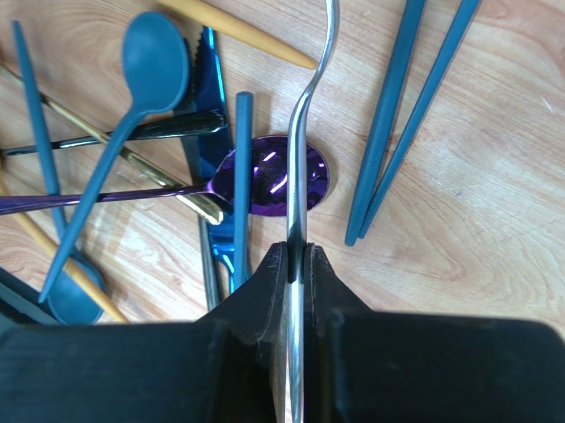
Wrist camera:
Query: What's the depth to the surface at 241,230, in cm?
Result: About 18.7 cm.
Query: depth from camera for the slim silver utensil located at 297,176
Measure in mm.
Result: About 145 mm.
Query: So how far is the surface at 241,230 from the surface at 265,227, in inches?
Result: About 0.6 in.
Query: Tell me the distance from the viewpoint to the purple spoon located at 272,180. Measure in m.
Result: About 0.178 m.
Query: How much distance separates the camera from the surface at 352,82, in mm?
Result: About 162 mm.
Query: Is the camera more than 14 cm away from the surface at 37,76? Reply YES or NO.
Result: YES.
